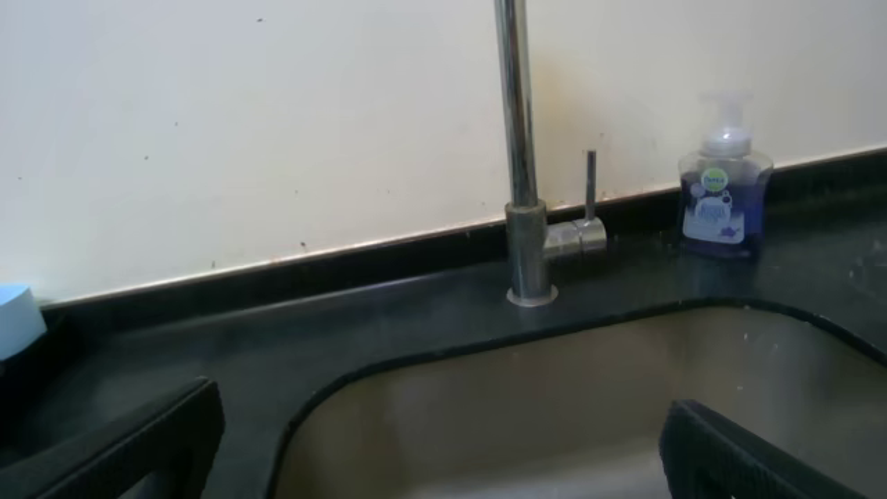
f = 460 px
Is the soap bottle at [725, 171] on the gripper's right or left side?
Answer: right
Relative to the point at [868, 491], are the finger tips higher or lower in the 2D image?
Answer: higher
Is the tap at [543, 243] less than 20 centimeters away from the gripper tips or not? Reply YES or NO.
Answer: NO
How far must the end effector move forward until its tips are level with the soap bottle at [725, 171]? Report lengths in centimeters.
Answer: roughly 35.4 centimeters
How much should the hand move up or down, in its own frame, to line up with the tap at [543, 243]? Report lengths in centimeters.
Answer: down: 10.7 centimeters
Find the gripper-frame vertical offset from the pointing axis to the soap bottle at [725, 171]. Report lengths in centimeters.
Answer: down: 5.9 centimeters
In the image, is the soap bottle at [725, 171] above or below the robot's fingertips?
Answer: above
